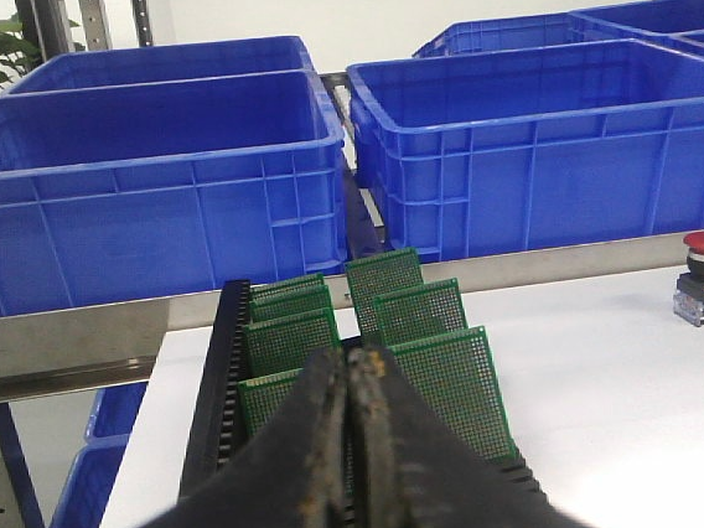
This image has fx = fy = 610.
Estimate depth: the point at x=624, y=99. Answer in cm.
~89.1 cm
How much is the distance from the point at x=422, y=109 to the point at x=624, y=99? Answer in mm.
~299 mm
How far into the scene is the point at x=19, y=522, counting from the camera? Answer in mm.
~818 mm
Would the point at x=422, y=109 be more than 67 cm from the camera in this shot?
Yes
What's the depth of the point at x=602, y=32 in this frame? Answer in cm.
~102.8 cm
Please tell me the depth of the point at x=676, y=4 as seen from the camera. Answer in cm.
~115.8 cm
